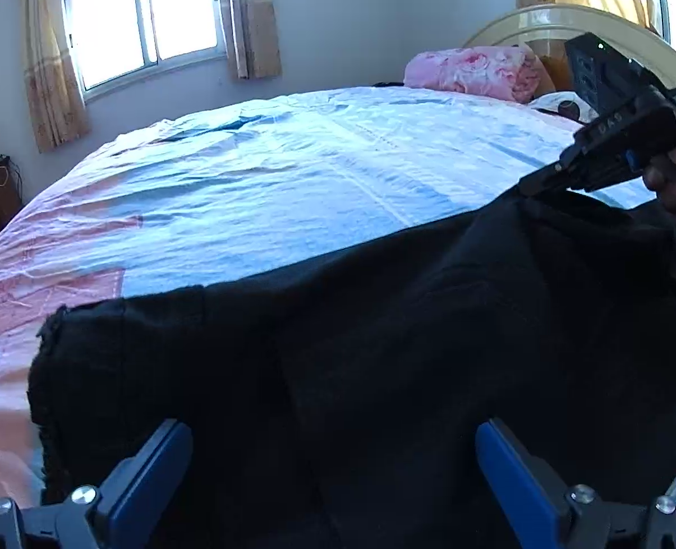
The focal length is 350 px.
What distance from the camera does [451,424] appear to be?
9.5 cm

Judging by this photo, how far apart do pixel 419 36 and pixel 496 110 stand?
166.8 centimetres

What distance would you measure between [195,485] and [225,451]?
0.014 metres

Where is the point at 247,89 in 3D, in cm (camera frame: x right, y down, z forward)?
(-56.2, -121.0, 192.8)

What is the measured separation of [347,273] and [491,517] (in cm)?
10.5

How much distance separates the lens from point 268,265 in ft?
0.691

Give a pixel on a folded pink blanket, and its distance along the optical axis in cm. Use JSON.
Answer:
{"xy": [471, 69], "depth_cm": 114.0}

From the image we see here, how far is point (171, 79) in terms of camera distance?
1714 mm

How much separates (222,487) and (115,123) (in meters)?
2.340

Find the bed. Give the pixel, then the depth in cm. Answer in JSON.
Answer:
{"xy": [286, 181], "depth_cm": 34.2}

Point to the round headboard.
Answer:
[566,19]

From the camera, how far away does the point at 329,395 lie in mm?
100

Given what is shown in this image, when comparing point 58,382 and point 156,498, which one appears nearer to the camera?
point 156,498

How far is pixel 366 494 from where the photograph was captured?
78mm

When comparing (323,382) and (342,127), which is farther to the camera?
(342,127)

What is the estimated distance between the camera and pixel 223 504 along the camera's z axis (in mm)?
76

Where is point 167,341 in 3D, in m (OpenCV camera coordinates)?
(-0.057, 0.021, 0.102)

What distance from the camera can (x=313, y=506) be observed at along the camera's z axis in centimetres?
7.6

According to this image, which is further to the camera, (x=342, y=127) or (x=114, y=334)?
(x=342, y=127)

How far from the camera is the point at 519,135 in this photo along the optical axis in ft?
1.757
